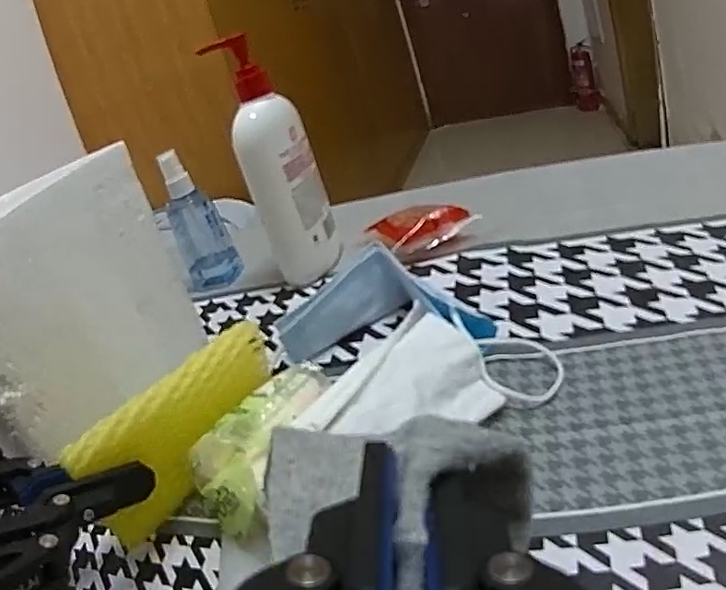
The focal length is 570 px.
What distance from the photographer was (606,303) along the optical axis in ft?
0.983

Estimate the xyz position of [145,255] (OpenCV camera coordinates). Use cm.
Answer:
(-14.0, -2.6, 34.3)

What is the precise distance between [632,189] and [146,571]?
16.90 inches

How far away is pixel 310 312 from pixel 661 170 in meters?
0.331

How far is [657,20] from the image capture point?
62.88 inches

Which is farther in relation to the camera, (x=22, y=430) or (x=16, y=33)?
(x=16, y=33)

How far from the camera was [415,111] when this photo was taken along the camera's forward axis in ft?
11.478

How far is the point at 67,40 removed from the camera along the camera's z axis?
4.646ft

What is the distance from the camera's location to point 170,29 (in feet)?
4.430

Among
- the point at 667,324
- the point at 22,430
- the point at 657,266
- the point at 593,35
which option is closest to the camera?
the point at 22,430

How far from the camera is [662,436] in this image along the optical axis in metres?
0.208

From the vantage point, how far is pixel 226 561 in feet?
0.691

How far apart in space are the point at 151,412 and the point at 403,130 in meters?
3.082

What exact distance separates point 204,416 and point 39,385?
9.1 cm

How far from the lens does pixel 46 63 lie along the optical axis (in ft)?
4.732

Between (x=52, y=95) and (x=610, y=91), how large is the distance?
2.784m

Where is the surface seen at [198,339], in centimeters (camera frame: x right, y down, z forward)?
(-11.6, 3.1, 38.7)

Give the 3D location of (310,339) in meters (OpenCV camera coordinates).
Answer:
(-0.032, 0.027, 0.337)

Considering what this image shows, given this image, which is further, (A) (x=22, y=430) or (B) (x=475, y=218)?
(B) (x=475, y=218)

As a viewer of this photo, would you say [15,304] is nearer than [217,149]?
Yes

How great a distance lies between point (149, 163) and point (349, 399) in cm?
155.0

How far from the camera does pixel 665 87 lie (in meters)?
1.713

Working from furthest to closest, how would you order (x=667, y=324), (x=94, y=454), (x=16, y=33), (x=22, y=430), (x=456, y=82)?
(x=456, y=82)
(x=16, y=33)
(x=667, y=324)
(x=22, y=430)
(x=94, y=454)
